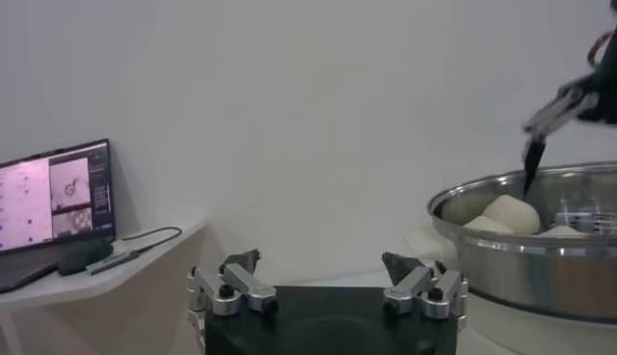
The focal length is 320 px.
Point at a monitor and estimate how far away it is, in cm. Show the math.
Location: (56, 204)
Endpoints: (48, 152), (60, 241)
Span in pixels = √((60 - 48)² + (241 - 152)²) = 90 px
Real span ≈ 24.1 cm
Distance = focal length × real span / span in pixels = 320 × 24.1 / 90 = 85.7 cm
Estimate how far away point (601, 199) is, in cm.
42.6
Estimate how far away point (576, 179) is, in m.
0.442
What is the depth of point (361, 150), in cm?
72.5
